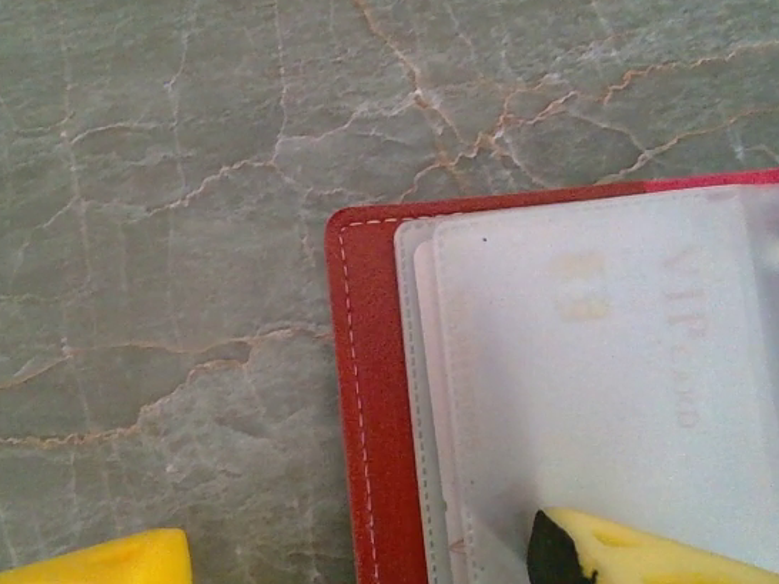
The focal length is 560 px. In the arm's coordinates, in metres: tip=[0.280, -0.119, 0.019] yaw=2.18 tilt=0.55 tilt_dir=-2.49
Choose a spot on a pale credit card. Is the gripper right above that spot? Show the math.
Pale credit card: at (615, 376)
Going straight down, the gripper lands at: (360, 528)
Gap right in the image ≈ 0.045 m
Gap up in the image ≈ 0.027 m
Image right, in the arm's axes = (cos(yaw), sin(yaw)) = (cos(2.18), sin(2.18)) = (-0.572, 0.820)
Image up, in the arm's axes = (-sin(yaw), cos(yaw)) = (-0.820, -0.572)
Move = gap right * image right + gap up * image up = 0.045 * (-0.572, 0.820) + 0.027 * (-0.820, -0.572) = (-0.048, 0.021) m
Target = tip + move = (0.280, -0.119) + (-0.048, 0.021) = (0.232, -0.098) m
Length of the move = sqrt((-0.048)^2 + 0.021^2) = 0.052 m
Lined up (within 0.02 m)? 0.052 >= 0.02, so no
